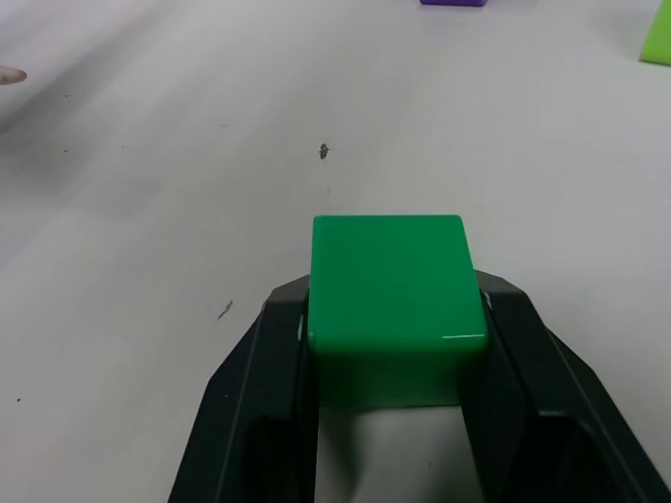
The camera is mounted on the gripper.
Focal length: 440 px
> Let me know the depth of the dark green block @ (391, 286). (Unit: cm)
7.3 cm
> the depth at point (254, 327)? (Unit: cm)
7.0 cm
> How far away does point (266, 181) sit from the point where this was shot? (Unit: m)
0.142 m
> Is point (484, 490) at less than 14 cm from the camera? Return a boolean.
True
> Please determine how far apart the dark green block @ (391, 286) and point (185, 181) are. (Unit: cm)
10.3 cm
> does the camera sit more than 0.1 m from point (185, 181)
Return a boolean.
True
